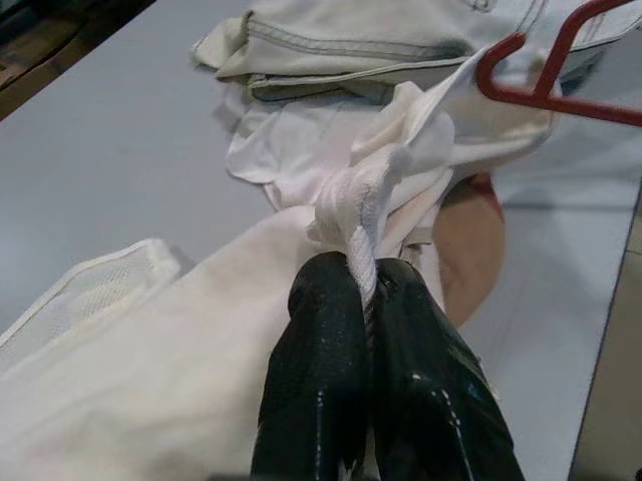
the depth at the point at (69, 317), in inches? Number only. 11.6
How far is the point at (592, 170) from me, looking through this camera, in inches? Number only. 10.3
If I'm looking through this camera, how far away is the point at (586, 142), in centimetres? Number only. 27.6
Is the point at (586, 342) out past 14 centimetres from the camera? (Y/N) Y
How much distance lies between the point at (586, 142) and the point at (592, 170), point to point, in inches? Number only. 1.0
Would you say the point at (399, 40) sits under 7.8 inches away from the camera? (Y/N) N
